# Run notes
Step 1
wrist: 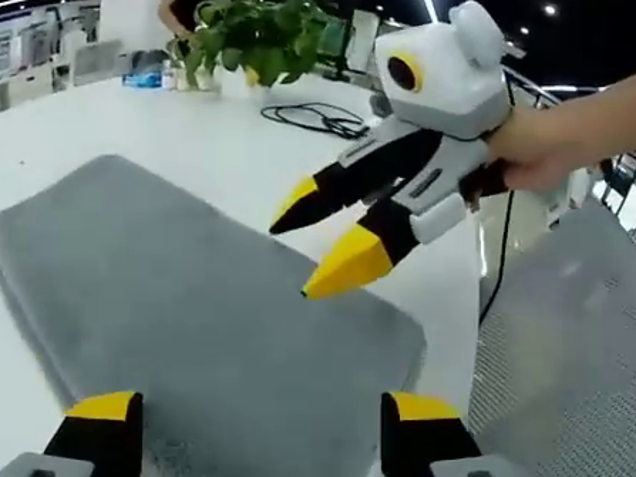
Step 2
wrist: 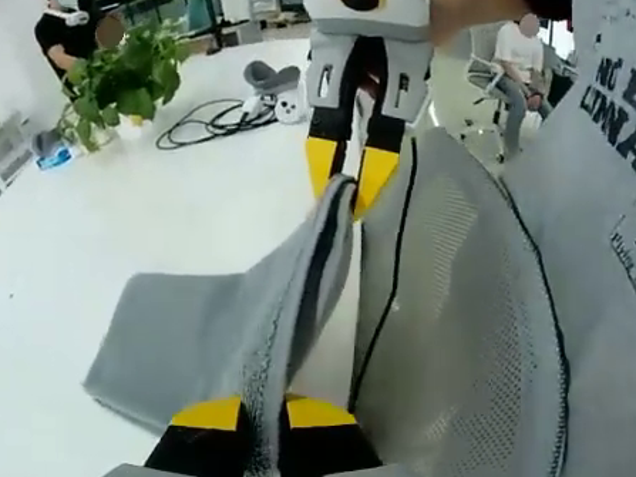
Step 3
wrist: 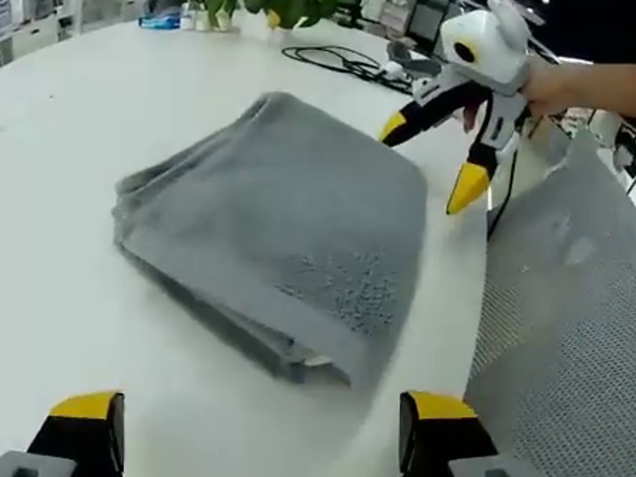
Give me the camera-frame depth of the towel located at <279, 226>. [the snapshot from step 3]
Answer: approximately 16.1 cm
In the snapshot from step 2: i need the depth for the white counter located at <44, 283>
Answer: approximately 35.2 cm
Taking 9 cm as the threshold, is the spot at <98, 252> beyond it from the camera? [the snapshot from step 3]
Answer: yep
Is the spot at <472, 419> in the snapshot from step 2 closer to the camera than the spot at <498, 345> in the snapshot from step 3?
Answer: yep
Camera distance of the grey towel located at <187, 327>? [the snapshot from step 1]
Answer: approximately 16.7 cm
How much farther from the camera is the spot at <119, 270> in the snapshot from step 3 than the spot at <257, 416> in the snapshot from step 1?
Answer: 2.1 cm
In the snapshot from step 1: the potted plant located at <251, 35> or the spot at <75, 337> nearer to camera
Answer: the spot at <75, 337>
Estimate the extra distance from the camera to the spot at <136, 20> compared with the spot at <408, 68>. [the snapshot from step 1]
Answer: approximately 177.0 cm
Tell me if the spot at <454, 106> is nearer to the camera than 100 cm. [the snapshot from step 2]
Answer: nope
